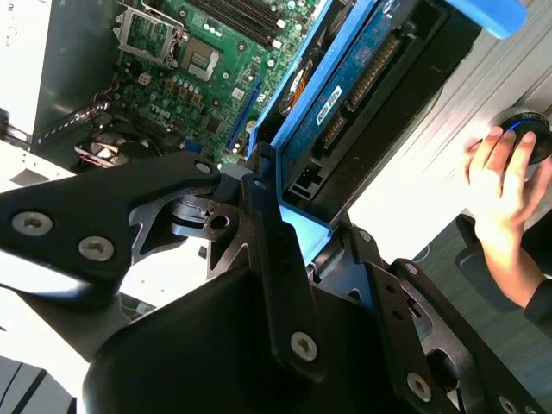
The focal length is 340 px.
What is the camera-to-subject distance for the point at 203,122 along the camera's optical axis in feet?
1.47

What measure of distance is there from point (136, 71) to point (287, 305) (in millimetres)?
429

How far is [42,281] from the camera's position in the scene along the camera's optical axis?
2.39 inches

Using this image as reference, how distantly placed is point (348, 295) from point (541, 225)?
808mm

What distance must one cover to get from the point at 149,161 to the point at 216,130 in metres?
0.37

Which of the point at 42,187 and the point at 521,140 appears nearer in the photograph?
the point at 42,187

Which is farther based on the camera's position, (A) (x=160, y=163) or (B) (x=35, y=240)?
(A) (x=160, y=163)

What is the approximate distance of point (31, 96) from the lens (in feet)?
0.99

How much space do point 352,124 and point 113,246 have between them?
88 millimetres

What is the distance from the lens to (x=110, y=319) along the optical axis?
2.57 inches

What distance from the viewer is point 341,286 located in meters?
0.11

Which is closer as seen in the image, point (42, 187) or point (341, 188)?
point (42, 187)

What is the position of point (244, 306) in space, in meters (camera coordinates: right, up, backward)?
(-0.007, -0.022, -0.075)

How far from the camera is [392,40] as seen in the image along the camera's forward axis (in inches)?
4.24

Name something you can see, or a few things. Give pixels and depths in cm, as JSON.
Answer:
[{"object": "flat blue-framed disk", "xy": [362, 96], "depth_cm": 11.7}, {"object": "green motherboard", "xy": [194, 59], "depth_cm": 40.8}]

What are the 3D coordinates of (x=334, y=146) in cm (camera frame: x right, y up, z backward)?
(2.2, 2.2, -12.7)

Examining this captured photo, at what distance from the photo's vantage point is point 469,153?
0.45m

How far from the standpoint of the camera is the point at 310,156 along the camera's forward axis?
0.13 meters
